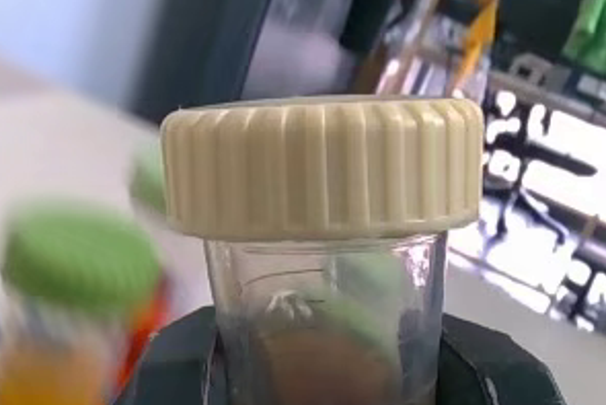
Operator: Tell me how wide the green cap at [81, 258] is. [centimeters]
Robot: Around 4 cm
